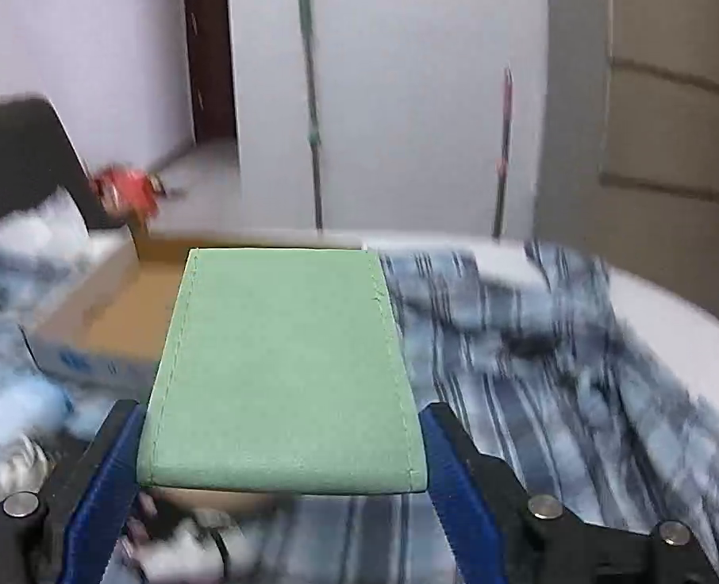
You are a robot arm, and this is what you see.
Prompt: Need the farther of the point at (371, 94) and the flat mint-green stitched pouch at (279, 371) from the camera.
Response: the point at (371, 94)

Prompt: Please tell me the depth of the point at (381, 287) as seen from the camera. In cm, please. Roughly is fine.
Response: 16 cm

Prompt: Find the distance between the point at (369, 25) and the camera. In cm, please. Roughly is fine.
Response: 126 cm

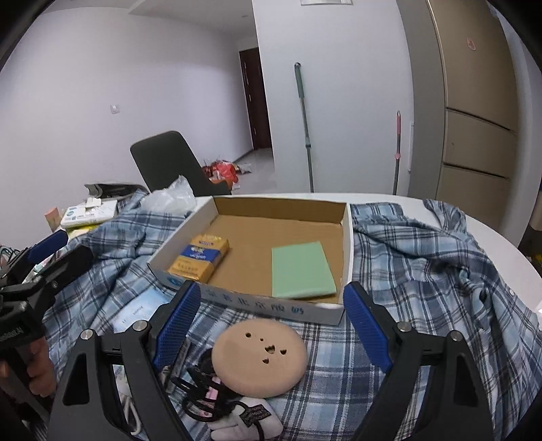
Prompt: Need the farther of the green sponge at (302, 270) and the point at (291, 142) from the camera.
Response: the point at (291, 142)

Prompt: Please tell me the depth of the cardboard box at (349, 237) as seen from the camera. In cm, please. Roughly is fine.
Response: 24 cm

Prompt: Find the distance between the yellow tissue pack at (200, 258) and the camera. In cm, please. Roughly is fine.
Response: 26 cm

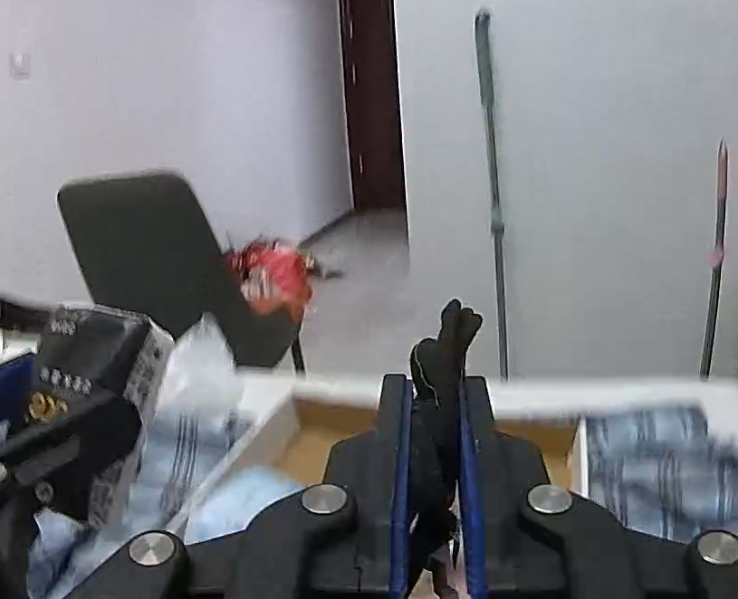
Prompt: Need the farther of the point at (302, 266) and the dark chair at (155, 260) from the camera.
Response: the point at (302, 266)

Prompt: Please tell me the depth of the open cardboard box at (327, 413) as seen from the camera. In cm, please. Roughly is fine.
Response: 46 cm

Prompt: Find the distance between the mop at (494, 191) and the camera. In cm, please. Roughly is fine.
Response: 136 cm

